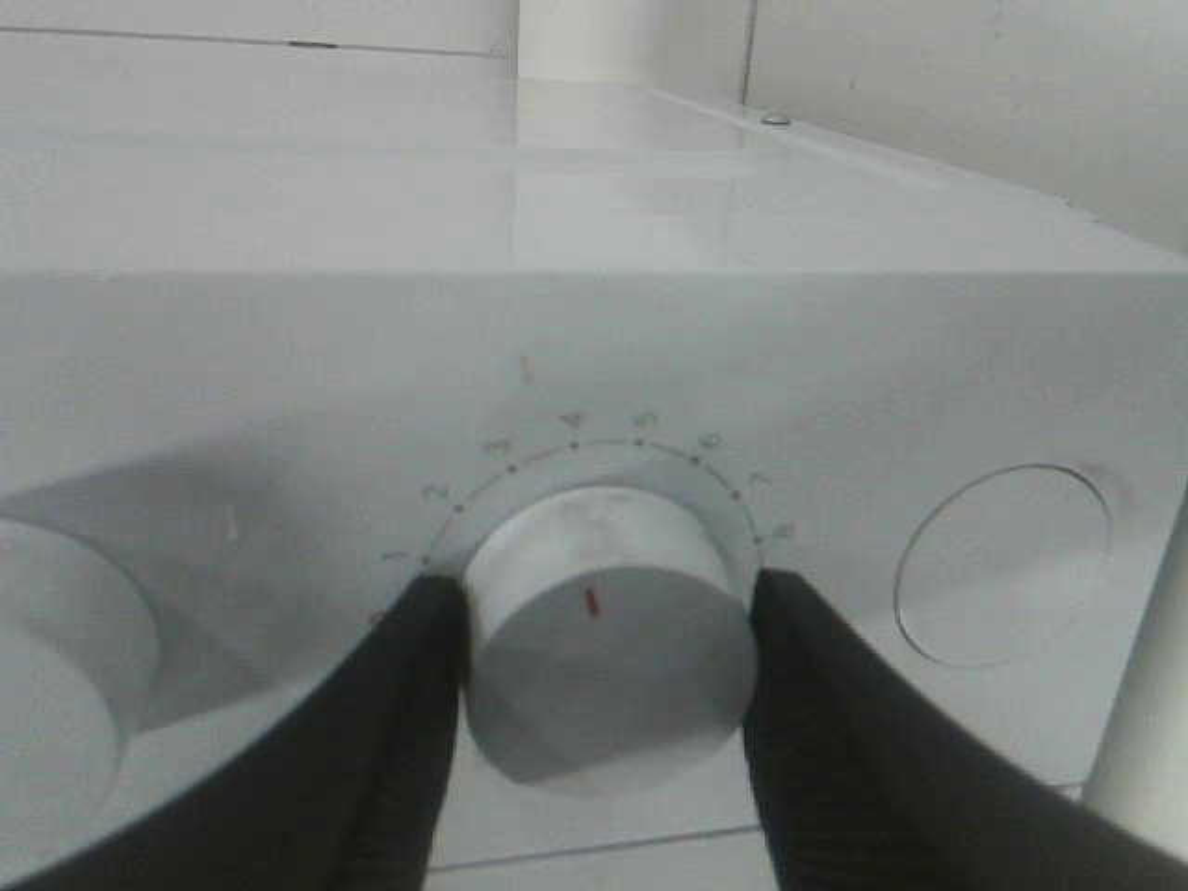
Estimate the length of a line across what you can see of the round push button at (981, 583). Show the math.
Actual size ≈ 3.4 cm
Opposite edges: (915, 650), (1086, 479)
Size in pixels = sqrt((1086 - 915)^2 + (650 - 479)^2) = 242 px
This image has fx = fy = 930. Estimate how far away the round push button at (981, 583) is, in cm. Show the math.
Depth = focal length * actual size / size in pixels = 930 * 3.4 / 242 = 13.1 cm
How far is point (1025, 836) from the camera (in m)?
0.070
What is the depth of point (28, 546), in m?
0.098
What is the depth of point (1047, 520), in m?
0.132
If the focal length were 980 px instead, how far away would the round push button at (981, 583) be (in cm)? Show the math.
Depth = focal length * actual size / size in pixels = 980 * 3.4 / 242 = 13.8 cm
